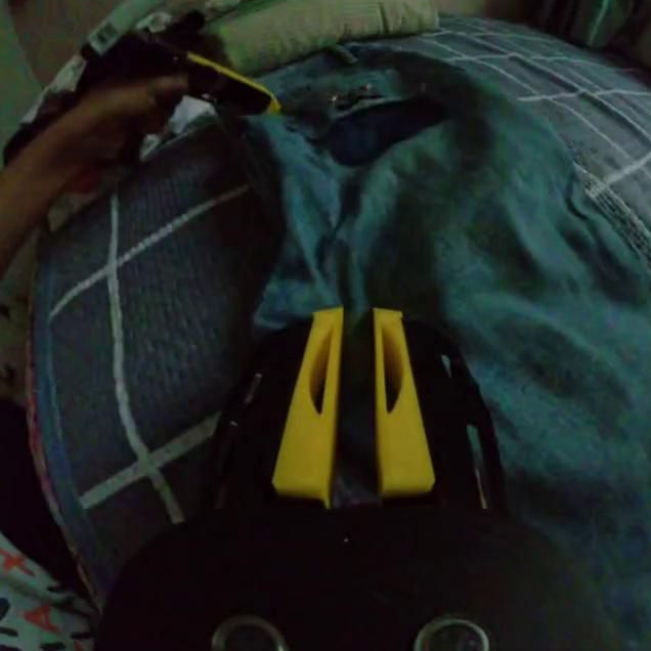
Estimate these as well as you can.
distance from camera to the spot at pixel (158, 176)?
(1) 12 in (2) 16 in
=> 1
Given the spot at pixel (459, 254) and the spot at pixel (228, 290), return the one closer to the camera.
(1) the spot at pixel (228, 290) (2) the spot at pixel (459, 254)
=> 2
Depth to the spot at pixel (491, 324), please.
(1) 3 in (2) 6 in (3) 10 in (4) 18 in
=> 2
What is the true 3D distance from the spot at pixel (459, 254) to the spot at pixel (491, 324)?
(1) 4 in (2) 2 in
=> 2
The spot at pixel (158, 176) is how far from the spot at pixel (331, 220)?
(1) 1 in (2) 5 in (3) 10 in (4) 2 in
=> 3
